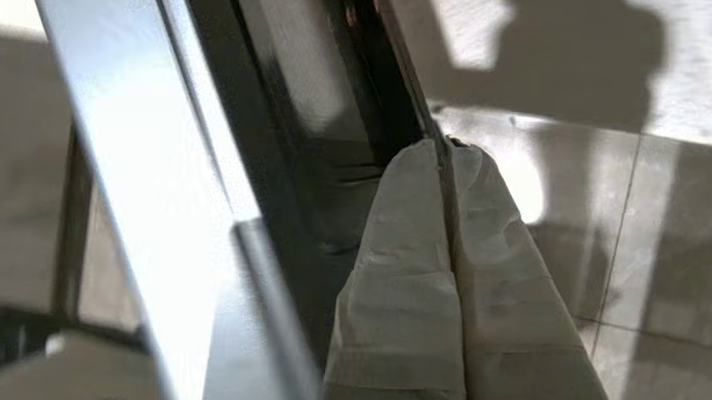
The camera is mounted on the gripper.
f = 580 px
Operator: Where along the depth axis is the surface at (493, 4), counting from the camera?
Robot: Around 35.6 centimetres
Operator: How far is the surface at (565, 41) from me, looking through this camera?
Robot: Around 34.6 centimetres
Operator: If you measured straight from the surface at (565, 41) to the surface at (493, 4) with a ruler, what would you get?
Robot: Around 5.0 centimetres
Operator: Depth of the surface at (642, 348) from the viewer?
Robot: Around 35.9 centimetres
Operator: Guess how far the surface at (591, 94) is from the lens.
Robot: Around 34.6 centimetres
